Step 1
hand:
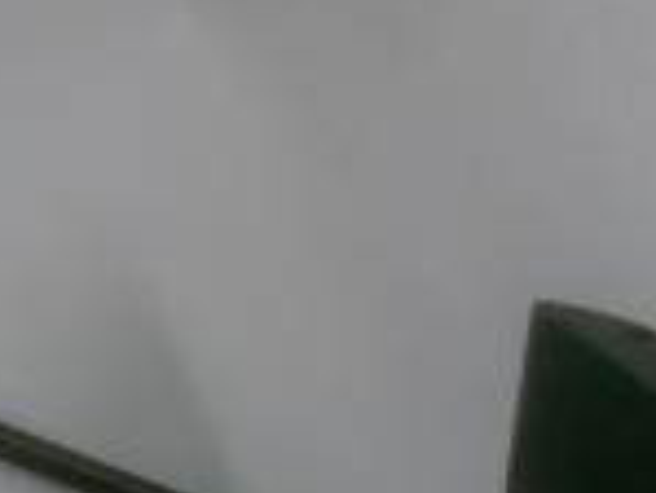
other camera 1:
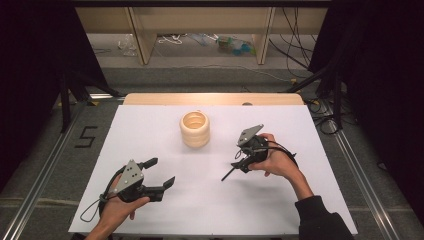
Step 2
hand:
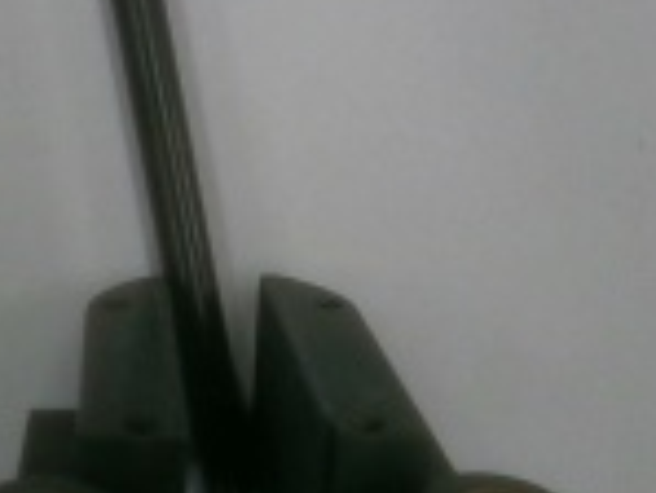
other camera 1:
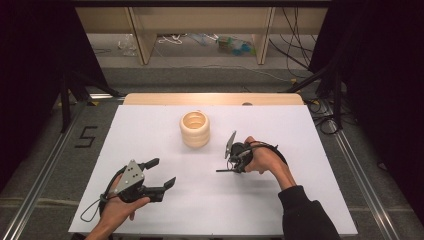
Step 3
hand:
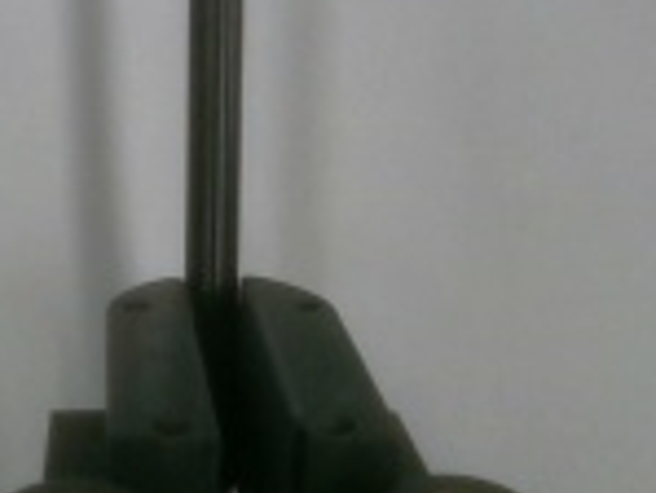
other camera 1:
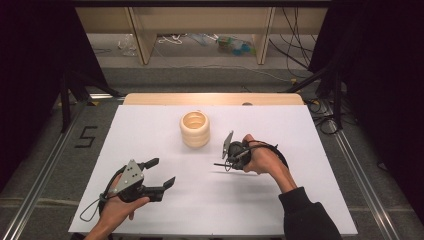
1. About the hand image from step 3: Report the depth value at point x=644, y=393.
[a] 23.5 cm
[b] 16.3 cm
[b]
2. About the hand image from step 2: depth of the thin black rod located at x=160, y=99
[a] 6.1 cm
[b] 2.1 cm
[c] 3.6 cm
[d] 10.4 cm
[d]
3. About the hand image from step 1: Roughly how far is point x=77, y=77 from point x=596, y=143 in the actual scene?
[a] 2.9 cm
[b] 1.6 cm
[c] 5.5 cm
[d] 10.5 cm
[d]
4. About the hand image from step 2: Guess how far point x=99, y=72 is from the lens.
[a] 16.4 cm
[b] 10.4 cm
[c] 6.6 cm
[b]
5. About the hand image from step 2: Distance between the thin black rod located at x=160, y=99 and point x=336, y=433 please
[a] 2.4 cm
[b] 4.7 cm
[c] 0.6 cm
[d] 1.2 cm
[b]
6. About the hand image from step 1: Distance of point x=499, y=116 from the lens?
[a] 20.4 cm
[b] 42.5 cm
[a]
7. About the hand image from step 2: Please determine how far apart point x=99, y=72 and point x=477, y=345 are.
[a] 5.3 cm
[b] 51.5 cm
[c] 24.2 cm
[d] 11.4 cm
[a]
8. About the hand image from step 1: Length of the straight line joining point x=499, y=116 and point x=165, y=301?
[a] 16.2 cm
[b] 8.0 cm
[b]
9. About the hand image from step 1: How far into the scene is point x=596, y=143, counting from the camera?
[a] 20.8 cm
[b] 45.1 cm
[a]
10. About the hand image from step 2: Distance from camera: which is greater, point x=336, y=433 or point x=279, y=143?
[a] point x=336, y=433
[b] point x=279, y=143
[b]
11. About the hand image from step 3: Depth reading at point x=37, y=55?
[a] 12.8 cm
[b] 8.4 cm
[a]
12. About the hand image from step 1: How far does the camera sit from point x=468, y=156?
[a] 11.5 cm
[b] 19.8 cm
[b]
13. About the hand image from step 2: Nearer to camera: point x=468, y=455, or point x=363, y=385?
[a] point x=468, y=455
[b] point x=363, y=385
[b]
